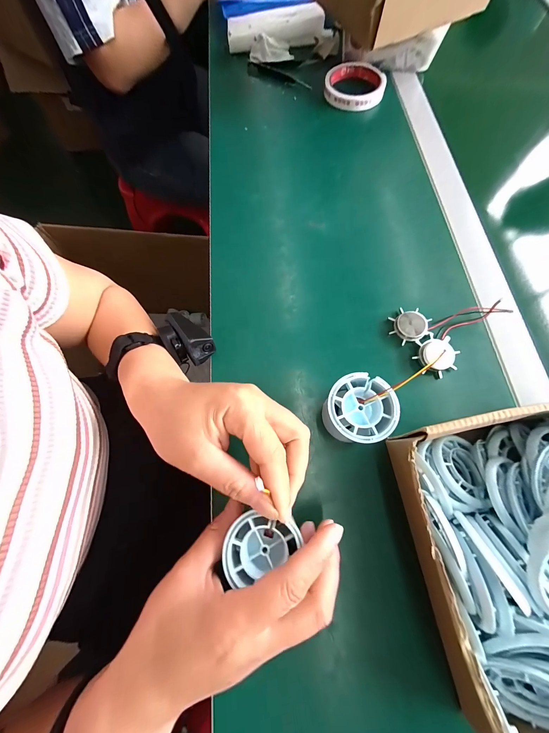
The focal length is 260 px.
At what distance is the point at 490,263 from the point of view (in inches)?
25.58

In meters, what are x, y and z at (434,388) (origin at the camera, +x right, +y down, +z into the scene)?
(0.162, 0.022, 0.266)

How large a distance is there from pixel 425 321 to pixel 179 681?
331 millimetres

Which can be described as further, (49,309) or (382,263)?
(382,263)

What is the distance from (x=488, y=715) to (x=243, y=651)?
0.13 meters

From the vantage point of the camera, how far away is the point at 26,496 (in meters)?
0.17

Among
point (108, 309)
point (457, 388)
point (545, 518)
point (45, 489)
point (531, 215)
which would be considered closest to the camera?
point (545, 518)

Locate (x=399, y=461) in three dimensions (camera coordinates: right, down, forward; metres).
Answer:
(0.114, 0.086, 0.238)

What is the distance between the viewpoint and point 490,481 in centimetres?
19.3

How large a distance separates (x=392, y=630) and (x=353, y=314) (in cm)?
28.0

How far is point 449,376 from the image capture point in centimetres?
26.5

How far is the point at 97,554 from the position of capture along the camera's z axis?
13.27 inches

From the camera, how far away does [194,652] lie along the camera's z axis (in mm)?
145

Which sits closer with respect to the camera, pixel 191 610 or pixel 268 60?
pixel 191 610

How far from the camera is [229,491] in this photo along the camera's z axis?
16.8 centimetres

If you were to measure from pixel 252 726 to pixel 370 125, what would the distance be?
777 mm

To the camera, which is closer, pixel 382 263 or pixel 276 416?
pixel 276 416

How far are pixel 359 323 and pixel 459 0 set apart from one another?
17.24 inches

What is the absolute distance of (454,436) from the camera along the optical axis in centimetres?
23.1

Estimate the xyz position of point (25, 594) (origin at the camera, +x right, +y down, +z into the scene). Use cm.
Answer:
(-15.6, 14.3, 16.4)

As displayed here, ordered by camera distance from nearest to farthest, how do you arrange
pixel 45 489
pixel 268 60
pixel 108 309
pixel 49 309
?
pixel 45 489 → pixel 49 309 → pixel 108 309 → pixel 268 60

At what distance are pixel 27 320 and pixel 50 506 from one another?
5.25 inches

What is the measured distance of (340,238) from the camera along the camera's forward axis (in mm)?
323
